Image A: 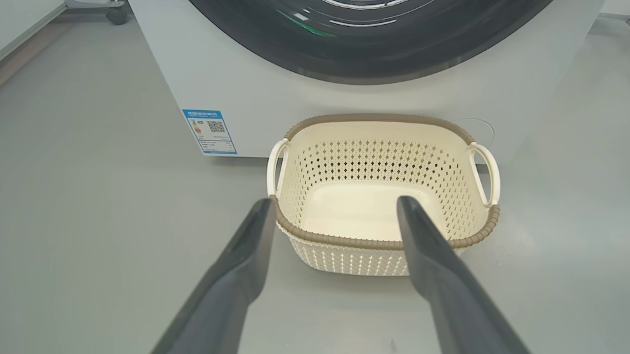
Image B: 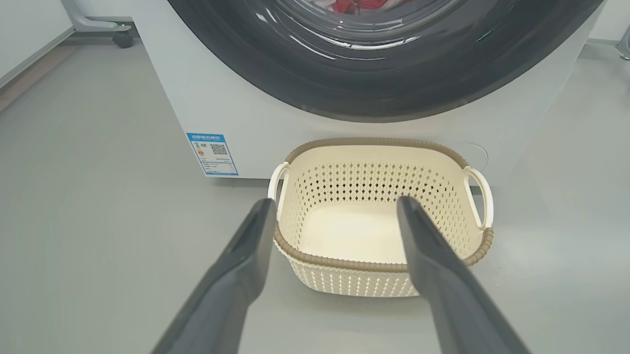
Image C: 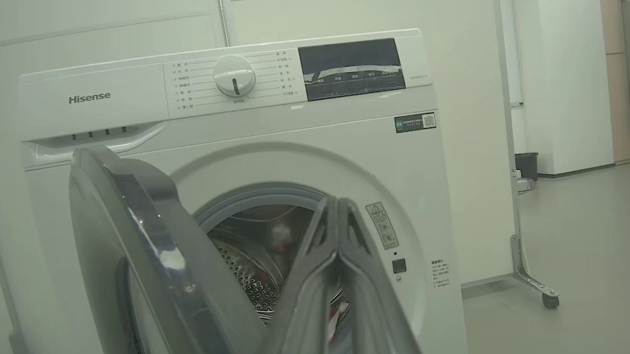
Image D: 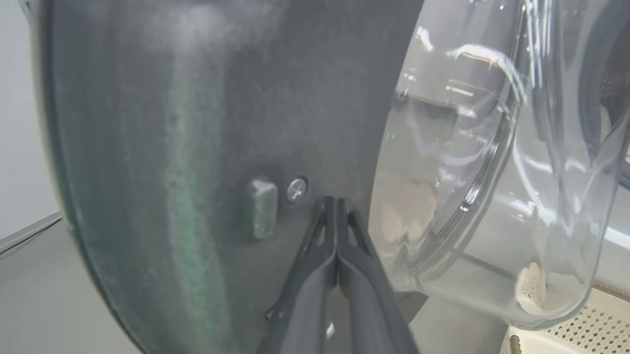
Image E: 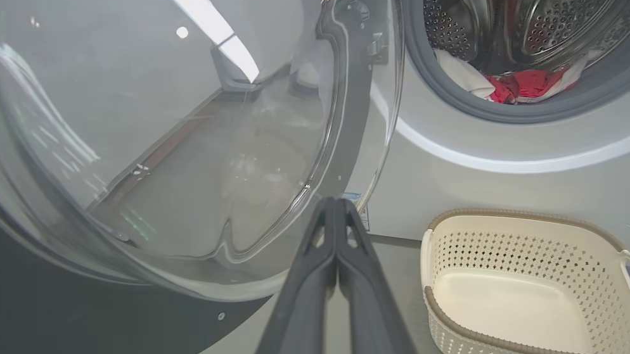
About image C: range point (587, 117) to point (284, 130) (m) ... 3.459
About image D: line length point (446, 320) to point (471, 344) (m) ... 0.053
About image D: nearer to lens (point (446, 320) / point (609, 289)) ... point (609, 289)
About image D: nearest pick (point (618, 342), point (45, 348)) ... point (618, 342)
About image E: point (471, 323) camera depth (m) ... 0.484
